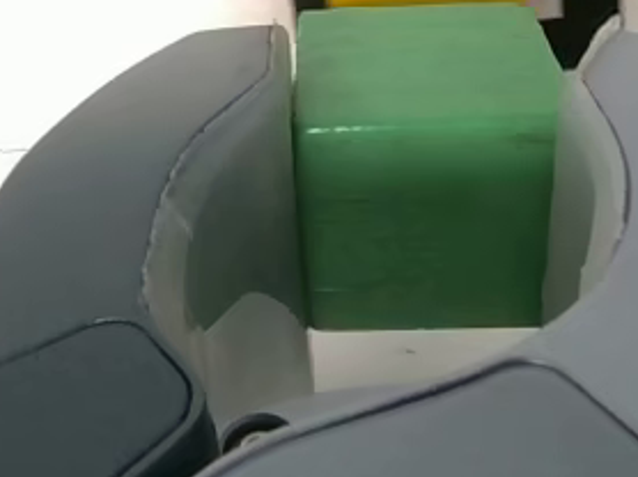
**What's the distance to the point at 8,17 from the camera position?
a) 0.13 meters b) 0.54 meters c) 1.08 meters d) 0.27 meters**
d) 0.27 meters

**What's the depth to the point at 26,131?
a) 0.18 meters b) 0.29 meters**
b) 0.29 meters

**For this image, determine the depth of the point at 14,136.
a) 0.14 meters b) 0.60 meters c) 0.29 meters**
c) 0.29 meters

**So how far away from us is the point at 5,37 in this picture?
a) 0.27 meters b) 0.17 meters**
a) 0.27 meters

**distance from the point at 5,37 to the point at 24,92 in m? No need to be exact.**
0.02 meters.

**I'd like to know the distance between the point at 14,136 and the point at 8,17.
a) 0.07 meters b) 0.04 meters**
b) 0.04 meters

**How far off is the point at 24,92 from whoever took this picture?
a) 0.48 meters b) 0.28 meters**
b) 0.28 meters

